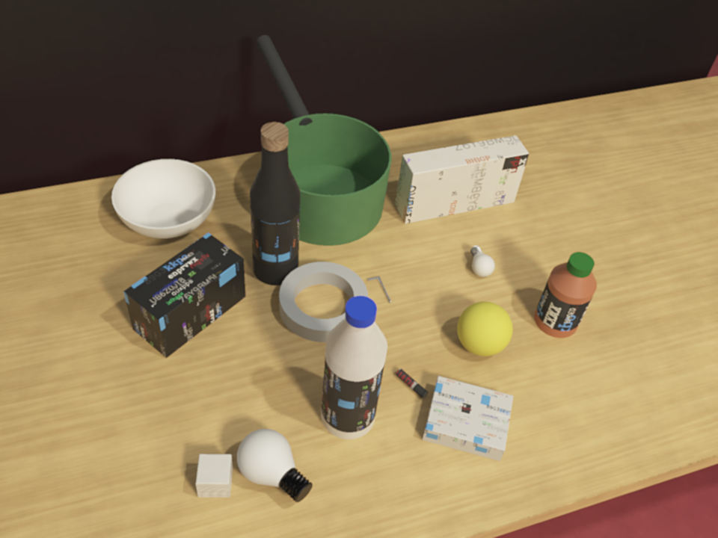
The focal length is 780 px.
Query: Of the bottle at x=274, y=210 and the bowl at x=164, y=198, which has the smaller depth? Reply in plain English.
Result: The bottle, by the look of it.
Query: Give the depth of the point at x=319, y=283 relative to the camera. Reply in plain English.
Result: Roughly 1.018m.
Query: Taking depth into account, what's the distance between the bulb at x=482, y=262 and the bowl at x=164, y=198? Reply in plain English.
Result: It's about 0.451m.
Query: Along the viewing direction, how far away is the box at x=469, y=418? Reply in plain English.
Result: Maybe 0.872m.
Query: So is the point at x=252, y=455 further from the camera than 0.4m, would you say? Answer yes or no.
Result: Yes
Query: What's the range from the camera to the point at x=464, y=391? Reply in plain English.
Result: The camera is 0.896m from the point at x=464, y=391.
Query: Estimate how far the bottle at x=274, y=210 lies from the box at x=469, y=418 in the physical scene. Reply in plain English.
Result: My estimate is 0.326m.
